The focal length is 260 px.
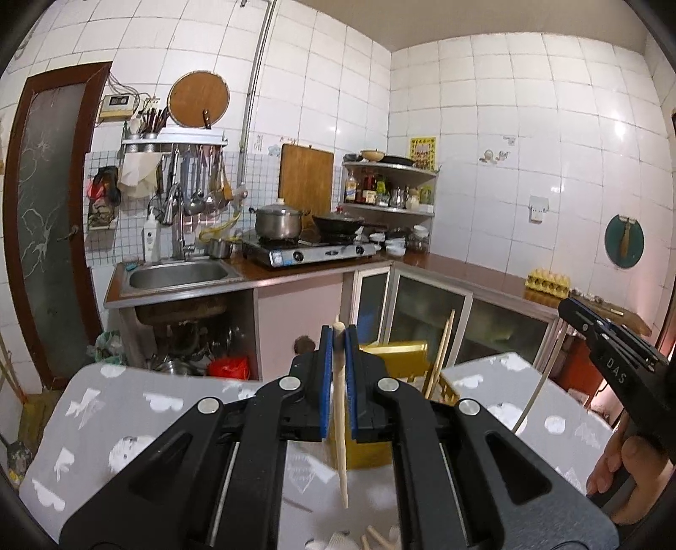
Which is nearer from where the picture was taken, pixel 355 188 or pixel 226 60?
pixel 226 60

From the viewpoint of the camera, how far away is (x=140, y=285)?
0.83 meters

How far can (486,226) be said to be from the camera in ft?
5.43

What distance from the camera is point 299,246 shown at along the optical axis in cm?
128.4

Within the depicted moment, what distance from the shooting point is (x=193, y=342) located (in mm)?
1125

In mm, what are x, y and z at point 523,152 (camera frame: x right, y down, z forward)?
(1289, -809, 1343)

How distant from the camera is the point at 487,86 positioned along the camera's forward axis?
4.571 feet

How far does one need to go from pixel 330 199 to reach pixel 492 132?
1.35m

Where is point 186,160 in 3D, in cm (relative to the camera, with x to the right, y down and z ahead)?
(-80.0, -57.3, 112.8)

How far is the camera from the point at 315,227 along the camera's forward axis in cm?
173.0

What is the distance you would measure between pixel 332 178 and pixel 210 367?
149.3 centimetres

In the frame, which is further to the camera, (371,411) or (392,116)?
(392,116)

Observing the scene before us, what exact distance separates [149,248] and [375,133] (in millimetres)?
1961

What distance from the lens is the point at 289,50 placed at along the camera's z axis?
1.33m

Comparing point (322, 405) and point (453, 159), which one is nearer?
point (322, 405)

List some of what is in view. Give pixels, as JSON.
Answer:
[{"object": "grey table", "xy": [127, 406]}]

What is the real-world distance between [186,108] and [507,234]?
7.108 ft

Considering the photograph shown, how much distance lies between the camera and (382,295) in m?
1.66
